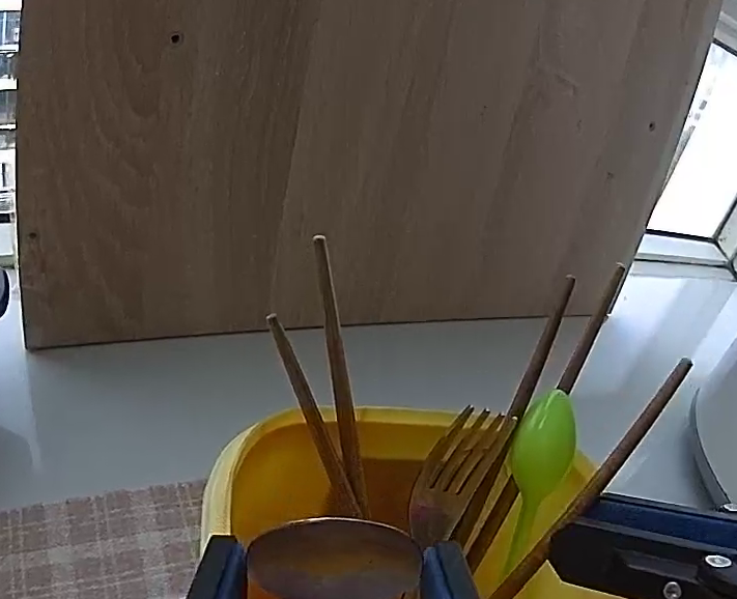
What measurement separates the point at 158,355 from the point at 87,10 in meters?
0.23

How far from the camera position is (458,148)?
1.503 feet

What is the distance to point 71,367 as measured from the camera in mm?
387

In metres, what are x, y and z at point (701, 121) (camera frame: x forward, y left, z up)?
(0.754, -0.444, 0.252)

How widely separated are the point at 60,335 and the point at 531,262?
1.272 ft

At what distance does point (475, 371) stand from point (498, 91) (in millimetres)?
217

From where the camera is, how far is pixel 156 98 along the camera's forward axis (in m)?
0.35

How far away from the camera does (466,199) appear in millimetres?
487

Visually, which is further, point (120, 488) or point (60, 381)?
point (60, 381)

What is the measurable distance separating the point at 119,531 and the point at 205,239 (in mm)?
195

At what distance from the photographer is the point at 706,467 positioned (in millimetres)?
442

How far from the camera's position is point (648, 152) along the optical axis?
549mm

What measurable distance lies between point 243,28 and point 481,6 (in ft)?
0.54

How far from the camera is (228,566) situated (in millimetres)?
104

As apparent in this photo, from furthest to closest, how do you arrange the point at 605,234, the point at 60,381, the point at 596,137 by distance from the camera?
1. the point at 605,234
2. the point at 596,137
3. the point at 60,381

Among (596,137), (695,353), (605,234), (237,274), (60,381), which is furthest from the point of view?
(695,353)

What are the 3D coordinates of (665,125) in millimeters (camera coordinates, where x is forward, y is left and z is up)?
(540, -278, 170)

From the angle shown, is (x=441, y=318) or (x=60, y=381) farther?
(x=441, y=318)

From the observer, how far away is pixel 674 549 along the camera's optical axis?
0.466ft

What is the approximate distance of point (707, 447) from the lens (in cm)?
44.4

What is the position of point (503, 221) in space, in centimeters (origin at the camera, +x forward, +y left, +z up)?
(51.4, -11.0, 6.6)

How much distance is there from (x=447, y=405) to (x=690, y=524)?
30.1cm

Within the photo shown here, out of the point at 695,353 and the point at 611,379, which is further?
the point at 695,353
